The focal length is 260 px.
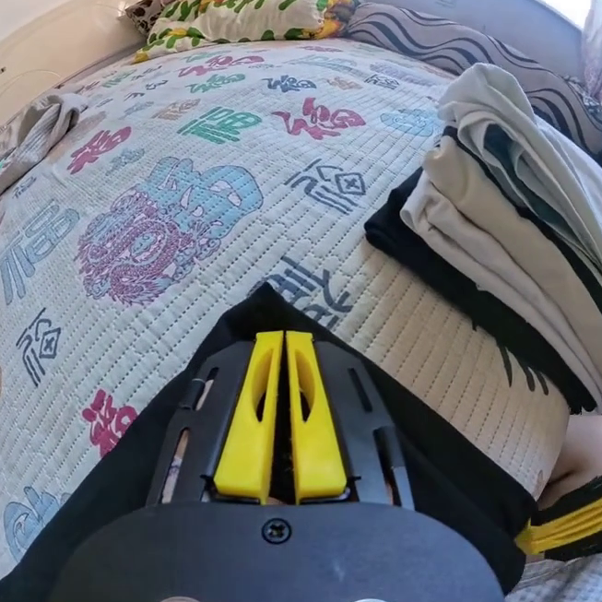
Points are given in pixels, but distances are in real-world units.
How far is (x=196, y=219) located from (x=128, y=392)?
0.178 m

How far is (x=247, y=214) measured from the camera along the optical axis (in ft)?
0.829

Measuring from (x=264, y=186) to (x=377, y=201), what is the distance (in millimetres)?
125

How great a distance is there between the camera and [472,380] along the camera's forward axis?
7.42 inches

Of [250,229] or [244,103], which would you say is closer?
[250,229]

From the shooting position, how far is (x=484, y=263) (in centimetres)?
17.9

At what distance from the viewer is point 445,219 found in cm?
18.4

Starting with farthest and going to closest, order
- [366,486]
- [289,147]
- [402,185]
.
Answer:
[289,147] > [402,185] > [366,486]

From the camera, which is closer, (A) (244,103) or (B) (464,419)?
(B) (464,419)

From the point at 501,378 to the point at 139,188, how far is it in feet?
1.480

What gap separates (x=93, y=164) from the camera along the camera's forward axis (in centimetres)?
31.8

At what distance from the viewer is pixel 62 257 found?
228 mm

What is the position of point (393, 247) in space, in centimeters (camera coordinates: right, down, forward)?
(8.4, -5.0, 22.7)

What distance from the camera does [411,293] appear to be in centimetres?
22.3

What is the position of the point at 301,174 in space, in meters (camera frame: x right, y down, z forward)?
(0.002, -0.147, 0.283)

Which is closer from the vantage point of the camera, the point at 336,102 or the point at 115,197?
the point at 115,197

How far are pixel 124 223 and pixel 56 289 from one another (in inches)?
4.32

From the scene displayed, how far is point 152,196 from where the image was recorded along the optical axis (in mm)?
265

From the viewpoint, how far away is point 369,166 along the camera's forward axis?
29.6cm

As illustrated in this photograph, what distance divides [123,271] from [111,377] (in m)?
0.106

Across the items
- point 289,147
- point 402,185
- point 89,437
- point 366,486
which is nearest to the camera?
point 366,486

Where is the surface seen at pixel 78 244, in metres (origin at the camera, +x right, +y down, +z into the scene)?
(-0.264, -0.075, 0.236)

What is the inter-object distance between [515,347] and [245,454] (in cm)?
25.2
